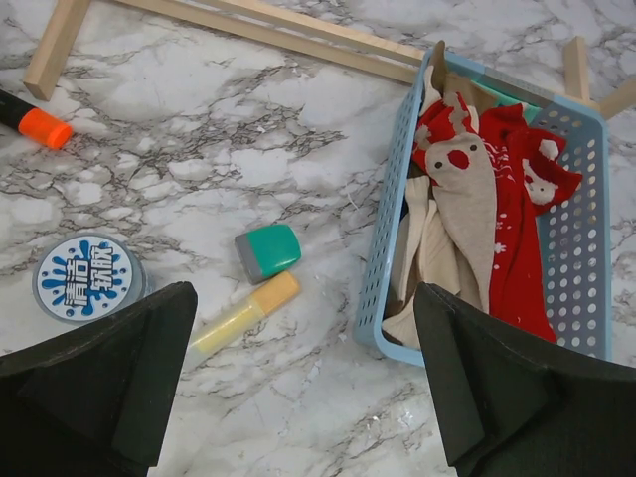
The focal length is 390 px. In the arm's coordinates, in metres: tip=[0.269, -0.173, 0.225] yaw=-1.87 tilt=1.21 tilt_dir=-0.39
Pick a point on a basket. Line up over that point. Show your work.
Basket: at (572, 231)
Where the gripper would land: (256, 339)
Offset right in the picture ≈ 0.309 m
Offset up in the picture ≈ 0.109 m
Picture right, in the arm's axes = (cos(yaw), sin(yaw)) = (cos(-1.87), sin(-1.87)) = (-0.295, -0.956)
Picture up, in the arm's axes = (-sin(yaw), cos(yaw)) = (0.956, -0.295)
Move = offset right × picture right + offset up × picture up = 0.309 × (-0.295, -0.956) + 0.109 × (0.956, -0.295) = (0.013, -0.328) m
Goal = tip + move = (0.269, -0.173) + (0.013, -0.328) = (0.282, -0.501) m
Distance to move = √(0.013² + (-0.328)²) = 0.328 m
Already lined up (within 0.02 m)? 0.328 ≥ 0.02, so no
